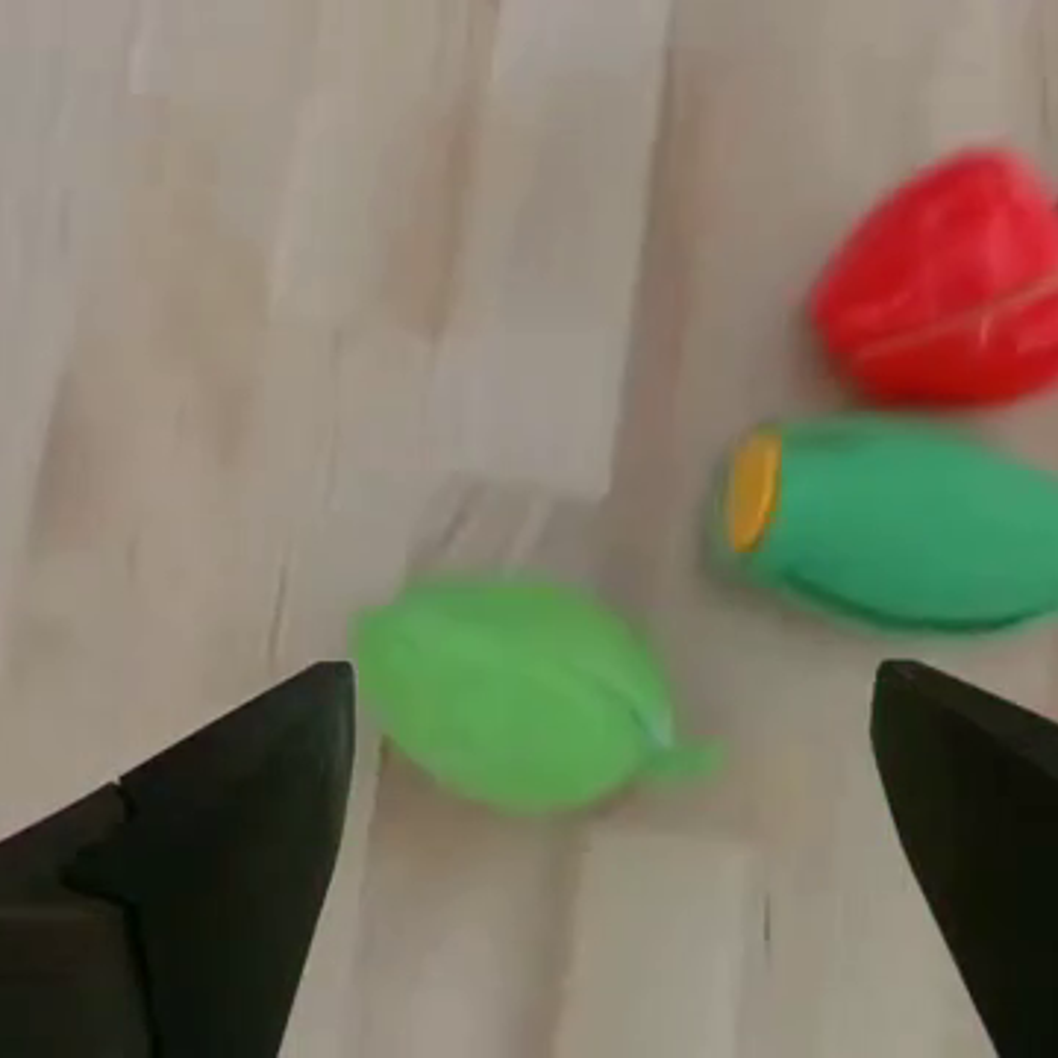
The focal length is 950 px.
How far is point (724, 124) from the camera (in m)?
0.252
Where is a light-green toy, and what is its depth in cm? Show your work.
Location: (509, 680)
Opposite edges: (533, 580), (533, 812)
Span in the image = 812 − 580 = 232 px
Physical span ≈ 4.8 cm
Distance from the camera = focal length × physical span / span in the image = 950 × 4.8 / 232 = 19.7 cm
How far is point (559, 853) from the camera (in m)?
0.224
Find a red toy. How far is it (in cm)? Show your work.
Location: (962, 295)
Opposite edges: (908, 183), (1016, 398)
Span in the image = √((1016 − 908)² + (398 − 183)²) = 241 px
Physical span ≈ 5.4 cm
Distance from the camera = focal length × physical span / span in the image = 950 × 5.4 / 241 = 21.3 cm
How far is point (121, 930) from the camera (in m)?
0.056
